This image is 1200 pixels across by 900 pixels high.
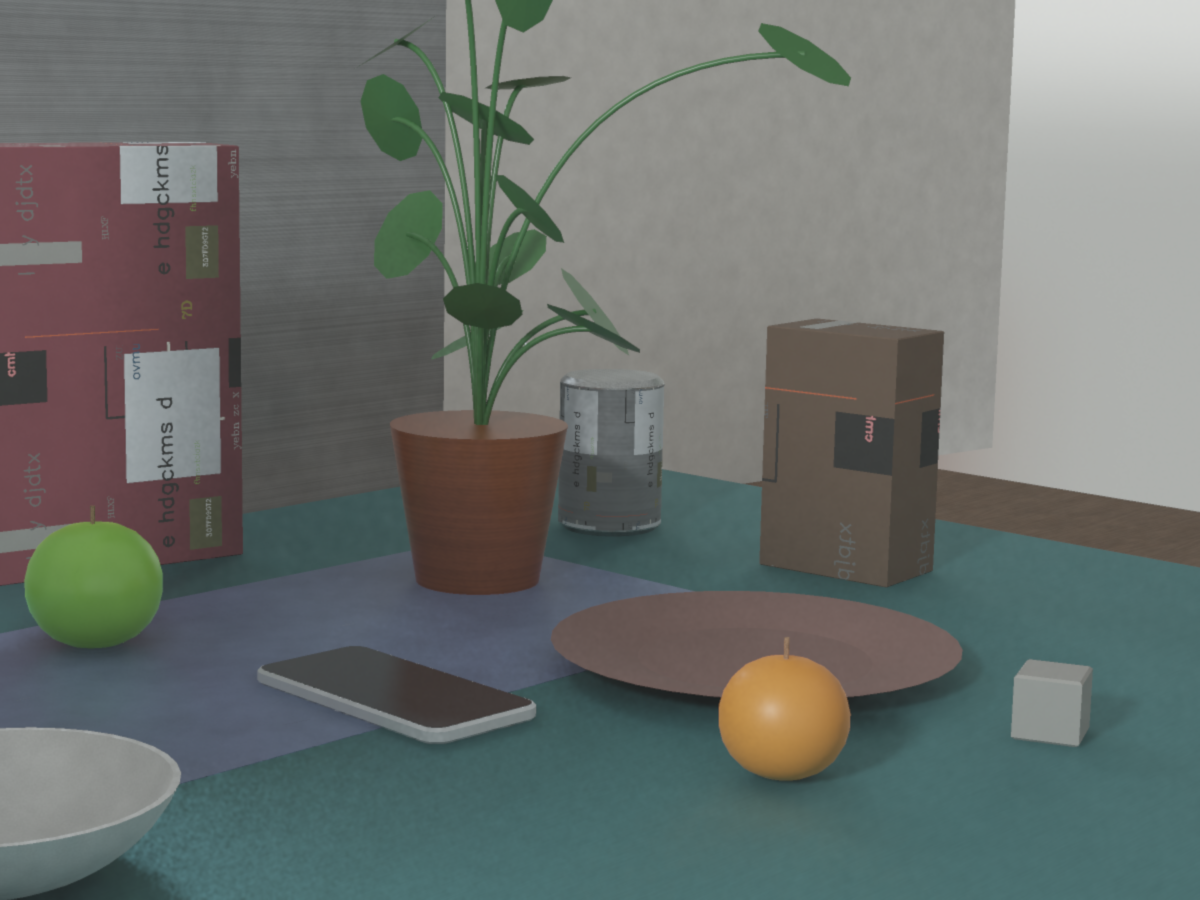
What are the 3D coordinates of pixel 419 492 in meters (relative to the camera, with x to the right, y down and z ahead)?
(-0.112, 0.026, 1.326)

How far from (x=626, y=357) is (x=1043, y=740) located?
4.646m

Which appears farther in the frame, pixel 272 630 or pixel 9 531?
pixel 9 531

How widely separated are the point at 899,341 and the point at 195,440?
459 millimetres

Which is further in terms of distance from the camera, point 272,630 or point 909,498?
point 909,498

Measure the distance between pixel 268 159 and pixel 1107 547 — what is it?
3.877 meters

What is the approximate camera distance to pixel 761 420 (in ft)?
19.807

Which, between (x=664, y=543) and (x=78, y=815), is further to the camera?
(x=664, y=543)

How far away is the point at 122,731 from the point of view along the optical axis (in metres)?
1.050

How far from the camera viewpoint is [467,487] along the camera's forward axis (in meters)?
1.310

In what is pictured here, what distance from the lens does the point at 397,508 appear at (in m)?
1.591

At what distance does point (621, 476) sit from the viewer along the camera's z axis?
1.499 m

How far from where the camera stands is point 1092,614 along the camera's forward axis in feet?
4.320

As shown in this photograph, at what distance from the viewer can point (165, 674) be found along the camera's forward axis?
114.8 cm

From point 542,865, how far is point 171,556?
0.585 m

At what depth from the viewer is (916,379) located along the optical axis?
137.2 centimetres

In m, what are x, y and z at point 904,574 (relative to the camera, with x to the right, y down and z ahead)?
(0.198, 0.081, 1.391)
